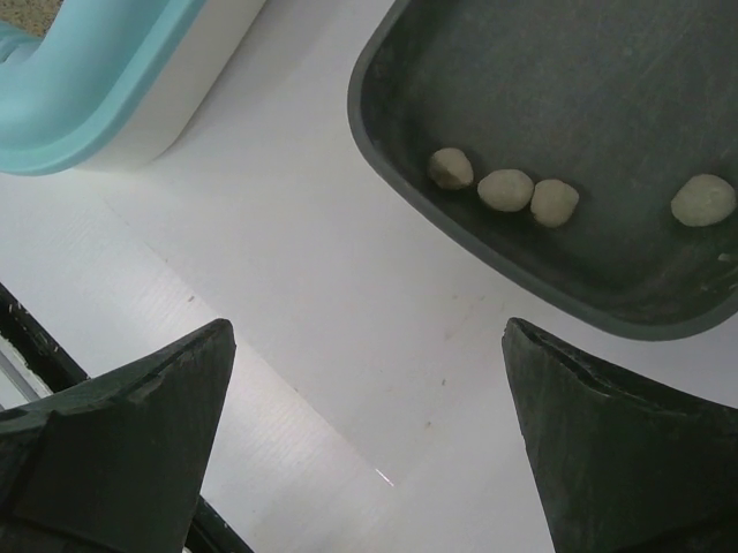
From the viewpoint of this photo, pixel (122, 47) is 0.249 m away.
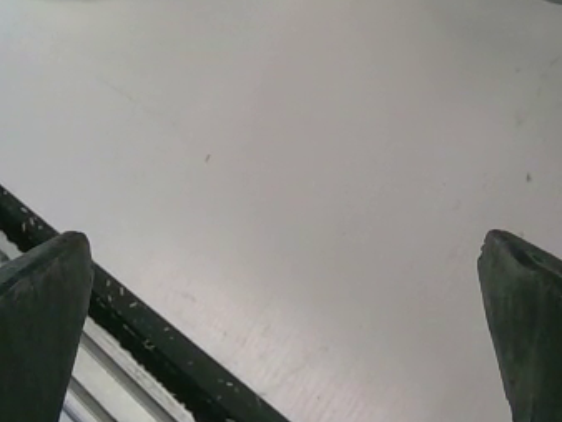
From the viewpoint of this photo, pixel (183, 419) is 0.410 m away.
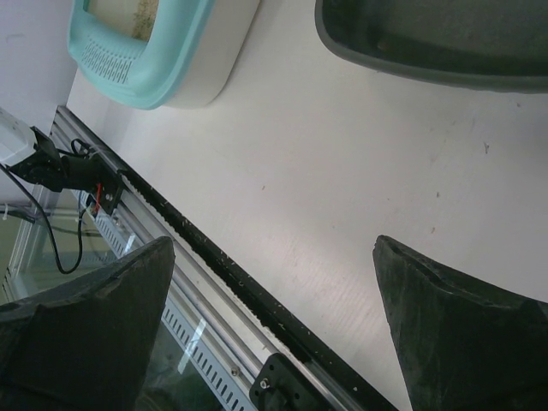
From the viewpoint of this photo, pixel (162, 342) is 0.508 m away.
